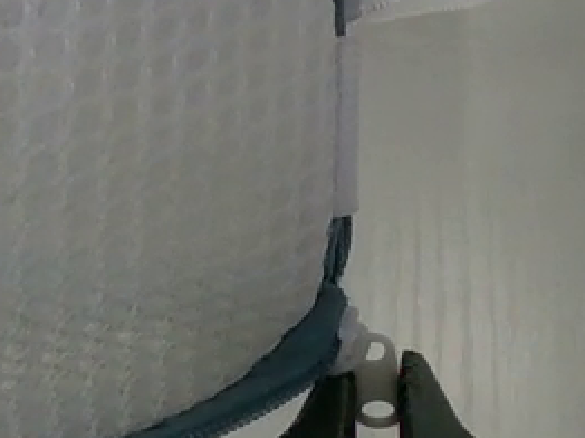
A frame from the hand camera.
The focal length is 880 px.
Input: Range to the spot at pixel (382, 240), in millimeters? Leave out the unit.
Output: 210
Input: From the camera, how far is the spot at pixel (309, 222), in millimeters? Leave out the unit.
Output: 144
Input: What's the range from the camera to the spot at pixel (132, 177), in millimeters? Leave out the unit.
Output: 126
